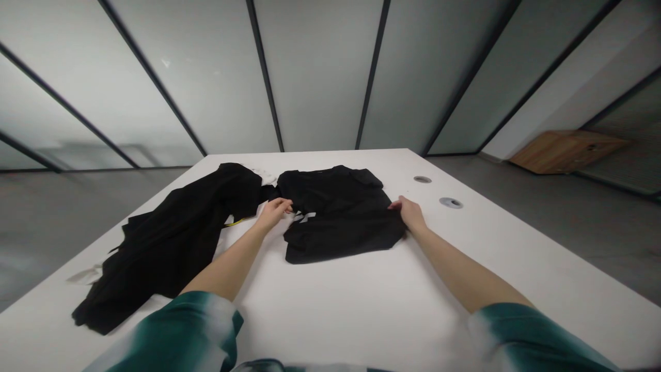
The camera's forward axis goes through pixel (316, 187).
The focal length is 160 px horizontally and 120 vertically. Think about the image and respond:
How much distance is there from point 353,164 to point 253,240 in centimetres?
59.9

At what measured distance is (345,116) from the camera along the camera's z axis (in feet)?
6.06

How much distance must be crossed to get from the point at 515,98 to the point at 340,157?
2.82 meters

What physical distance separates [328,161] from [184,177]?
66.4cm

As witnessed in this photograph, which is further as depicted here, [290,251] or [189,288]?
[290,251]

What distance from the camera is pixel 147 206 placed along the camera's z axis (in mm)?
568

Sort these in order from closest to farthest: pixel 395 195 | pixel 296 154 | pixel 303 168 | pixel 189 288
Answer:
pixel 189 288, pixel 395 195, pixel 303 168, pixel 296 154

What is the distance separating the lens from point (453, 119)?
6.375ft

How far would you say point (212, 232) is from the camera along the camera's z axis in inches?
16.25

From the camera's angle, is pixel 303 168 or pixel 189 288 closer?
pixel 189 288

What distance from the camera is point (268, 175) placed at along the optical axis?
0.72m

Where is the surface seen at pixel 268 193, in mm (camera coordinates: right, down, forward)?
(-177, 31, 589)

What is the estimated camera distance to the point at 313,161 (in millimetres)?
844

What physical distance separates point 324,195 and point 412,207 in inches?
10.39

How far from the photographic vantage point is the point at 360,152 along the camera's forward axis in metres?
0.94

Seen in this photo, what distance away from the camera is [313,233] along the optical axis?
0.38 m

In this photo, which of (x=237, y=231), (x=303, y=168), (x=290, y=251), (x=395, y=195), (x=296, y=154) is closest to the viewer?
(x=290, y=251)

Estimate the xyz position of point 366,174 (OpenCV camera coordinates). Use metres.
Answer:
(0.216, -0.072, 0.699)

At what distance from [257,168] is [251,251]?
0.54 m

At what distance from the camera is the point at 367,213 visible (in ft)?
1.55

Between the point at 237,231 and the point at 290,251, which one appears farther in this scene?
the point at 237,231

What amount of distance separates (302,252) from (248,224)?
0.743ft

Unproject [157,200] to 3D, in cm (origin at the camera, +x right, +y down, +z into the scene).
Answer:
(-59.1, 6.4, 59.8)
